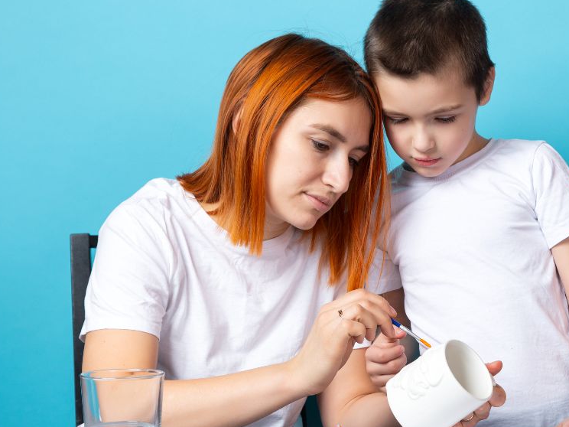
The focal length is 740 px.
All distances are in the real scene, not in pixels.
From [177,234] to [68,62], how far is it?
0.76m

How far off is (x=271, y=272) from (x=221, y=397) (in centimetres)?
35

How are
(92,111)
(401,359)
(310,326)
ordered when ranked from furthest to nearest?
(92,111)
(310,326)
(401,359)

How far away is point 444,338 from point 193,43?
939 mm

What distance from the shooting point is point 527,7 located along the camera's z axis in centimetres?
170

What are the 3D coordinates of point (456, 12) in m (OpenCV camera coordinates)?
(0.31, -0.36, 1.31)

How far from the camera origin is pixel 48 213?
1822 mm

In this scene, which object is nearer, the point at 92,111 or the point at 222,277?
the point at 222,277

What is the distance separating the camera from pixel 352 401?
1275mm

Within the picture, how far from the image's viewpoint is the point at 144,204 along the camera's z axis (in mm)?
1279

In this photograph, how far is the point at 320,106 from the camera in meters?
1.21

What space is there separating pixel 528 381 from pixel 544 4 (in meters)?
0.90

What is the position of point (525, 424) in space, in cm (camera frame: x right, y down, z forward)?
(43, 37, 128)

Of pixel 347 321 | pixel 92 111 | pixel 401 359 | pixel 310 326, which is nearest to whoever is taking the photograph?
pixel 347 321

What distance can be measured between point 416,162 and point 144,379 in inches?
28.3

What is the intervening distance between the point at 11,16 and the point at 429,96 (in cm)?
111

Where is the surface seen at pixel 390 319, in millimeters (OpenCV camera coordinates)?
(143, 143, 987)

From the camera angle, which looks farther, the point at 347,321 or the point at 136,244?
the point at 136,244

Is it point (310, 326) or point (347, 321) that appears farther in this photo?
point (310, 326)

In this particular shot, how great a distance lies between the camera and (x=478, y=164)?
4.56 ft

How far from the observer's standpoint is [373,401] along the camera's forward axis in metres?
1.19

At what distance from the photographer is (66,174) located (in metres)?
1.82

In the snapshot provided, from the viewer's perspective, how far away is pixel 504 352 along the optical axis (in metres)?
1.30
